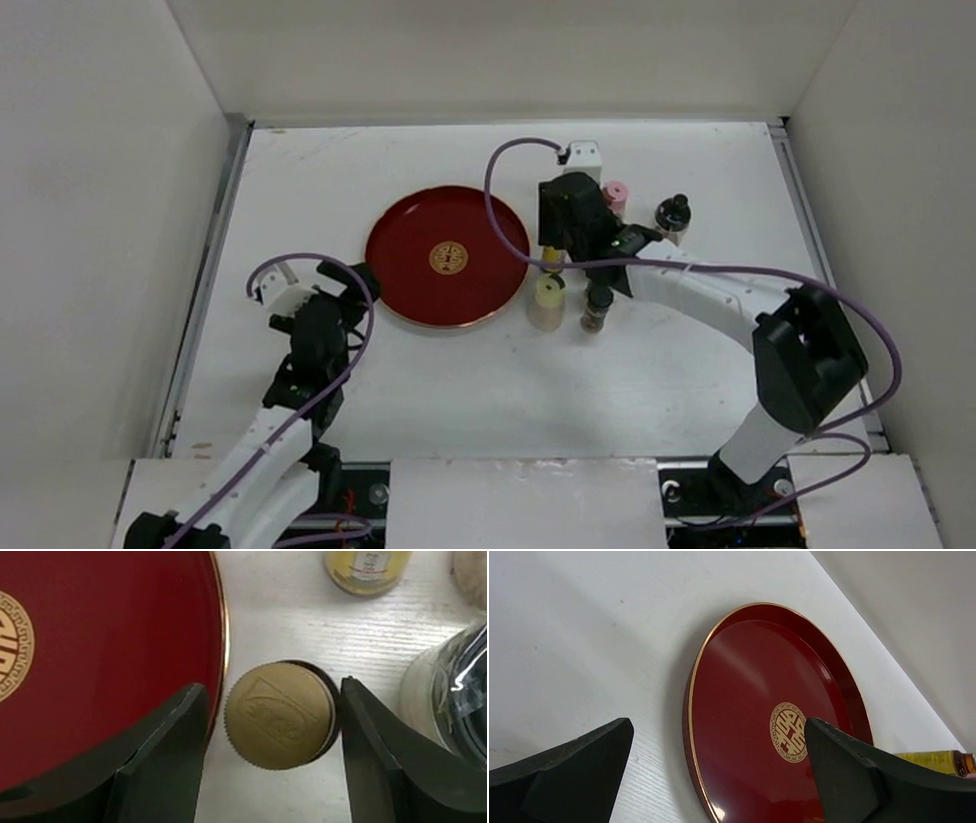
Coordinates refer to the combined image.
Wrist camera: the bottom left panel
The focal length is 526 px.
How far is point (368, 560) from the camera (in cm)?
22.2
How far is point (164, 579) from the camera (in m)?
0.295
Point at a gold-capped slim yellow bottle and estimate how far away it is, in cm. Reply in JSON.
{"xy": [281, 715], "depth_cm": 13.2}
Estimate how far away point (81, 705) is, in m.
0.287
